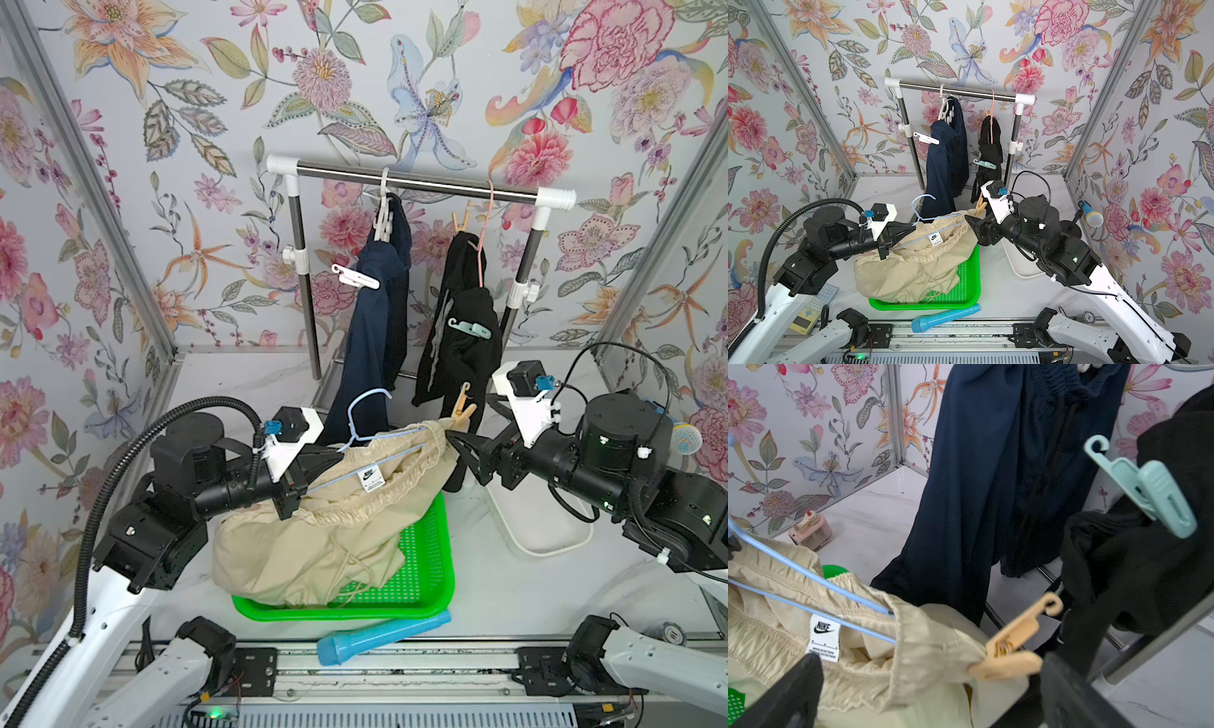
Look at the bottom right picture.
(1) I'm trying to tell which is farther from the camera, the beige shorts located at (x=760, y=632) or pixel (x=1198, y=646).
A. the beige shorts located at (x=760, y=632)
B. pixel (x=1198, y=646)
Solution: B.
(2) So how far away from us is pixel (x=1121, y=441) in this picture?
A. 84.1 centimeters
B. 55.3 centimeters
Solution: B.
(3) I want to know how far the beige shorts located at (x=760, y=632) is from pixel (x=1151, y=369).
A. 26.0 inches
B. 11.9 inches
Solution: A.
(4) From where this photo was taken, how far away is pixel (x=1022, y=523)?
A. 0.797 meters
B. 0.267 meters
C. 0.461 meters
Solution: C.
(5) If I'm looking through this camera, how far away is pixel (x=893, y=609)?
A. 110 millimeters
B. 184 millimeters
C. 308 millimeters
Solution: B.
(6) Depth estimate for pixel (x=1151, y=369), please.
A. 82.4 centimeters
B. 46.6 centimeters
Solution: B.
